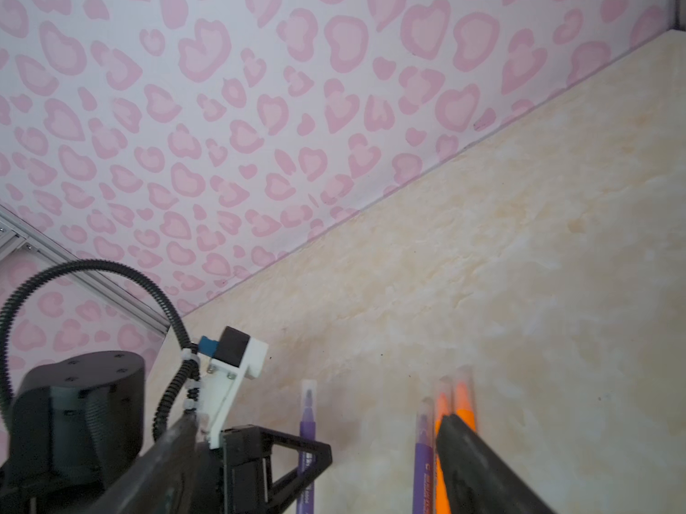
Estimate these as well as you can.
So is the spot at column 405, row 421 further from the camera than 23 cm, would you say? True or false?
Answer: True.
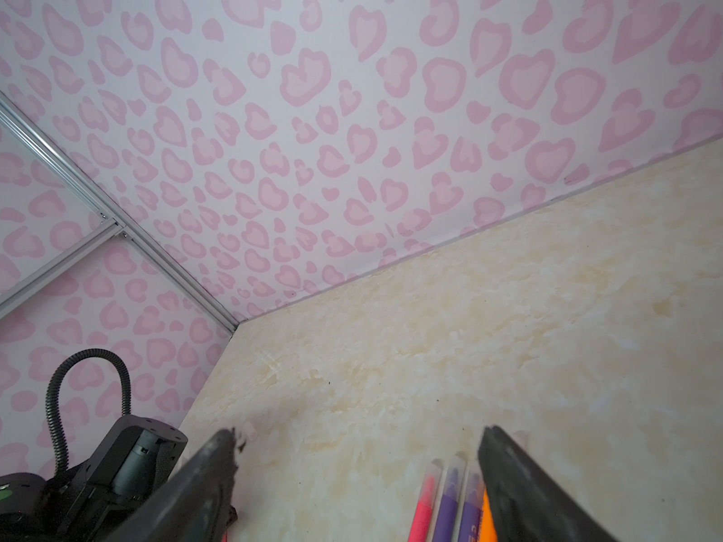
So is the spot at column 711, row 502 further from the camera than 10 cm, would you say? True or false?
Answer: True.
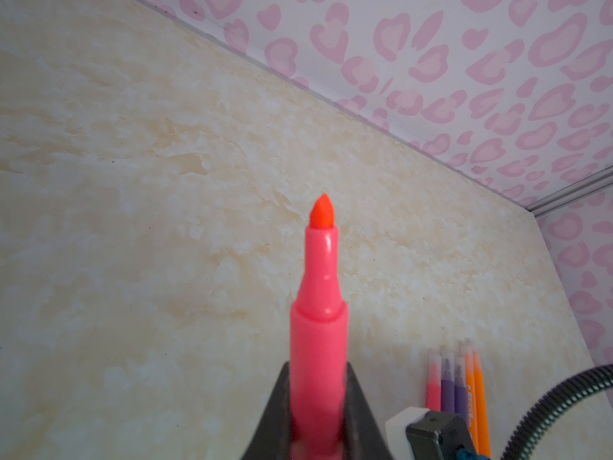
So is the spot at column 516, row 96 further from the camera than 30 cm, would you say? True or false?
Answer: True.
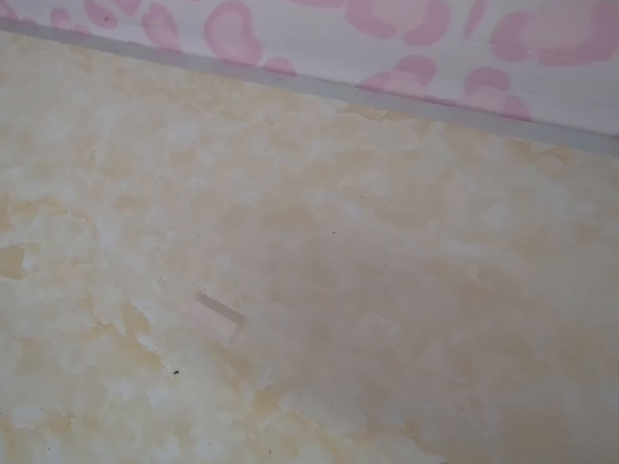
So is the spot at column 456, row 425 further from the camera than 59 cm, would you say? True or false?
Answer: False.
